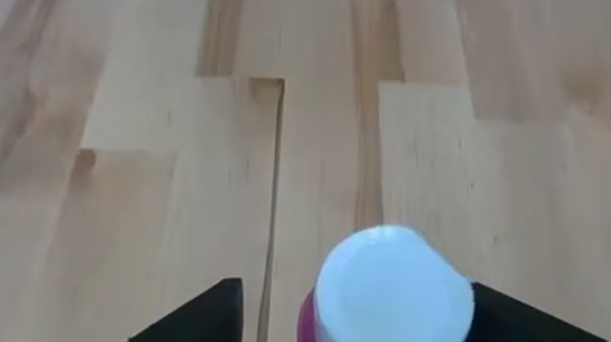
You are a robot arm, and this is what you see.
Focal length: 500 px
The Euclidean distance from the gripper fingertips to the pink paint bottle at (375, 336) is 3 centimeters.
